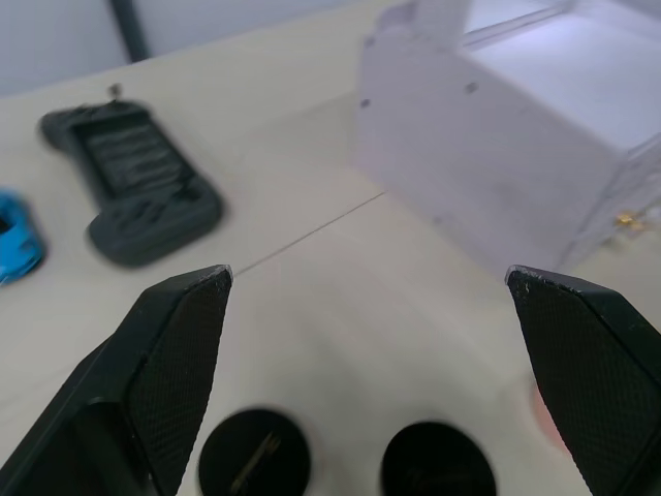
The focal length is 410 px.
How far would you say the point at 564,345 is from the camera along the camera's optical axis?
0.08m

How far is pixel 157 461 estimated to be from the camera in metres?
0.06

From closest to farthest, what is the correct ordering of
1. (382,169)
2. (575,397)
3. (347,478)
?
(575,397) < (347,478) < (382,169)

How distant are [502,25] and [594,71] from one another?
7.7 centimetres

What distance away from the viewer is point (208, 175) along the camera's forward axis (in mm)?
355

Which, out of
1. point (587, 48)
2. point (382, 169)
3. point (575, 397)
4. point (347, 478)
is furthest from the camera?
point (382, 169)

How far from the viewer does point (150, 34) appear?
61.9 centimetres

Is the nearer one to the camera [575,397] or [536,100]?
[575,397]

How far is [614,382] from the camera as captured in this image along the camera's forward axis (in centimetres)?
6.4

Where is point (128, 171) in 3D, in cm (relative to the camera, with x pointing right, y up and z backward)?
(-16.1, 5.9, -32.7)

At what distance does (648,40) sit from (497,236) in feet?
0.53

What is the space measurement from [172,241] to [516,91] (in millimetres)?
235

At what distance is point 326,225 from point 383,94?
103 mm

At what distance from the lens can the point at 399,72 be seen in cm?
26.2

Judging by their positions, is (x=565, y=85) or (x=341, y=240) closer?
(x=565, y=85)

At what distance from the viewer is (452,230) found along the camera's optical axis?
11.72 inches

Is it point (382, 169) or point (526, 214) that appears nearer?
point (526, 214)

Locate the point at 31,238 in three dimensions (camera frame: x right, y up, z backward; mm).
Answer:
(-208, 4, -284)

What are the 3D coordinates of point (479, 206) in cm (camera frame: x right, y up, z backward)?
(9.9, 2.5, -26.4)

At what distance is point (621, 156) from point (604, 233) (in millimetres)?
100

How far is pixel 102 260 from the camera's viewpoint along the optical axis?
0.29 m

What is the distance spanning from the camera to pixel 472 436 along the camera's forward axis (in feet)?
0.65

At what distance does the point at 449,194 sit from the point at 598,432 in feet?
0.75
